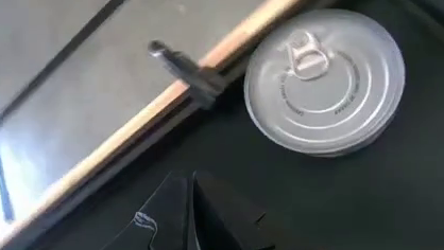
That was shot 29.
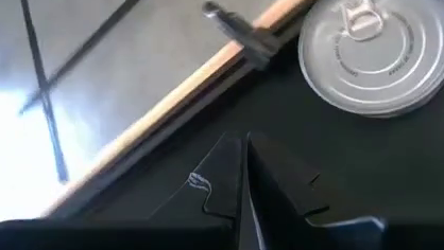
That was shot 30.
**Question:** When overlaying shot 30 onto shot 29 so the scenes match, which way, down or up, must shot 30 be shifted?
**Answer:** Down

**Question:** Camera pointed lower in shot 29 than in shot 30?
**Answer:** No

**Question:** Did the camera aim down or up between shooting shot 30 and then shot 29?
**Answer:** Up

